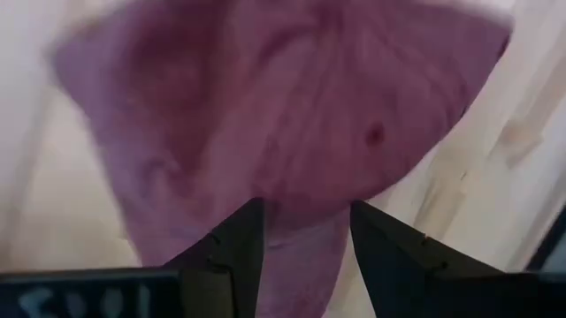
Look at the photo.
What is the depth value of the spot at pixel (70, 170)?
Roughly 167 millimeters.
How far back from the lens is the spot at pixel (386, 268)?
Its depth is about 77 millimeters.
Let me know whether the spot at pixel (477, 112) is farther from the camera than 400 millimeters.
No.
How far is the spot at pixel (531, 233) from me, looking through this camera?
About 268 millimeters.
